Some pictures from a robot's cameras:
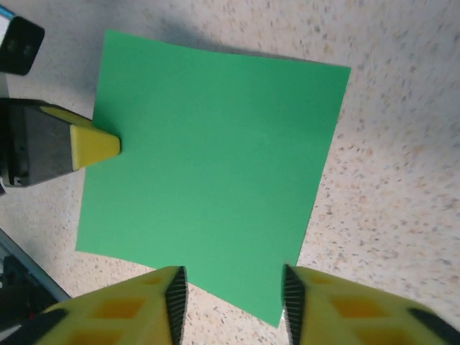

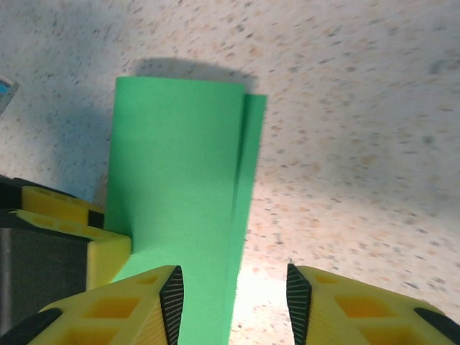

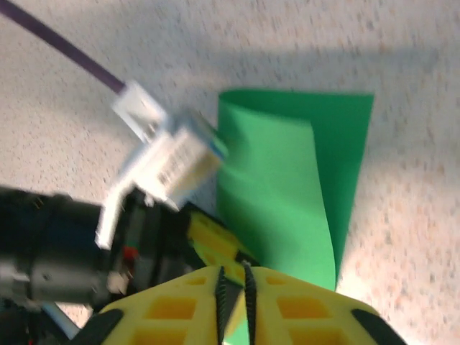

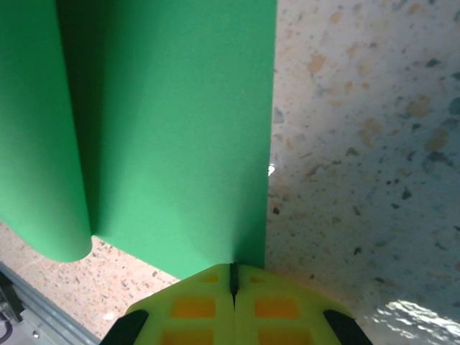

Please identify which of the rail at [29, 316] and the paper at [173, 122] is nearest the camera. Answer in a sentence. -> Out of the rail at [29, 316] and the paper at [173, 122], closest to the camera is the paper.
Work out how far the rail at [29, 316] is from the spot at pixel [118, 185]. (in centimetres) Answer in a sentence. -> The actual distance between the rail at [29, 316] and the spot at pixel [118, 185] is close to 31.7 cm.
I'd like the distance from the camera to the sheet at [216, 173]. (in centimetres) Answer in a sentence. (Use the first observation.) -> By my estimate, the sheet at [216, 173] is 21.9 cm from the camera.
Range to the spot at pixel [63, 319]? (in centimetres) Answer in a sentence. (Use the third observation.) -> Along the camera's viewing axis, the spot at pixel [63, 319] is 35.9 cm out.
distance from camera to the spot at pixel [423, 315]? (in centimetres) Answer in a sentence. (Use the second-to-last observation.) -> The spot at pixel [423, 315] lies at roughly 14.8 cm from the camera.
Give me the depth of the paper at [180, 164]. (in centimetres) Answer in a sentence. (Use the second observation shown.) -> The paper at [180, 164] lies at roughly 16.4 cm from the camera.
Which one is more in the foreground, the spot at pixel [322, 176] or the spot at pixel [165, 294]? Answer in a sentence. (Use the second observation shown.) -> Out of the spot at pixel [322, 176] and the spot at pixel [165, 294], closest to the camera is the spot at pixel [165, 294].
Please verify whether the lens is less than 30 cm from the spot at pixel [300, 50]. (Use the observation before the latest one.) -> Yes.
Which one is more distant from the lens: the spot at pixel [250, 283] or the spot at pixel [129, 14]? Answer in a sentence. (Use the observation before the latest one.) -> When the spot at pixel [250, 283] and the spot at pixel [129, 14] are compared by camera distance, the farther is the spot at pixel [129, 14].
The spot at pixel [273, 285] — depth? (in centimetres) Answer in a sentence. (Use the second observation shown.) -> The distance from the camera to the spot at pixel [273, 285] is 15.9 cm.
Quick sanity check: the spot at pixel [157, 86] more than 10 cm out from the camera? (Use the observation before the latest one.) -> Yes.
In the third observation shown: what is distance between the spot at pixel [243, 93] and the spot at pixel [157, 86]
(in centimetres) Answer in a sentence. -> In the real scene, the spot at pixel [243, 93] and the spot at pixel [157, 86] are separated by 9.7 cm, point to point.
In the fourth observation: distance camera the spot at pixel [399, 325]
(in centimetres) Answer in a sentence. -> By my estimate, the spot at pixel [399, 325] is 7.1 cm from the camera.
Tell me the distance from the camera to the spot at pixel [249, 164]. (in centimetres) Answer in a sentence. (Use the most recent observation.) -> The spot at pixel [249, 164] has a depth from the camera of 7.4 cm.
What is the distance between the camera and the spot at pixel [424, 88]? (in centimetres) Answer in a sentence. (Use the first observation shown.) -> In camera coordinates, the spot at pixel [424, 88] has a depth of 15.4 cm.
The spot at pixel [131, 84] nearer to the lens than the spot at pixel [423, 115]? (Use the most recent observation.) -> No.
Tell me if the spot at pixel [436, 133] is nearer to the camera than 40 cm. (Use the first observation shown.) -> Yes.
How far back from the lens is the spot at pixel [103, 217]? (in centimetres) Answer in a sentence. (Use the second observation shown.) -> From the lens, the spot at pixel [103, 217] is about 19.5 cm away.
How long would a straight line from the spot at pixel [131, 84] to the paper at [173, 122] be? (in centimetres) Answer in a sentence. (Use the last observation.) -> Measured in 3D, the distance from the spot at pixel [131, 84] to the paper at [173, 122] is 1.8 cm.
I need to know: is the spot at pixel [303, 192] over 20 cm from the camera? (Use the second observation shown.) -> No.
